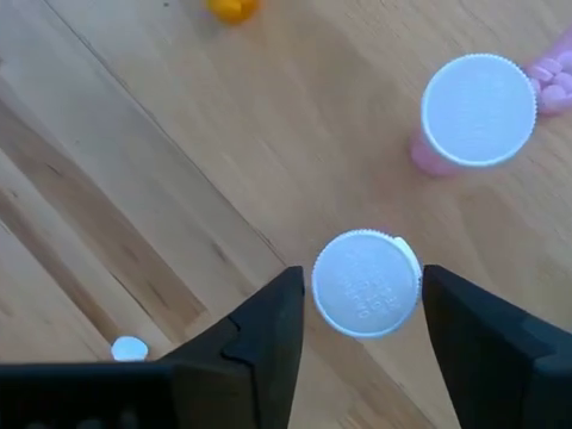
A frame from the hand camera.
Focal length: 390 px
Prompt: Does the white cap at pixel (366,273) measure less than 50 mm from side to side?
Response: Yes

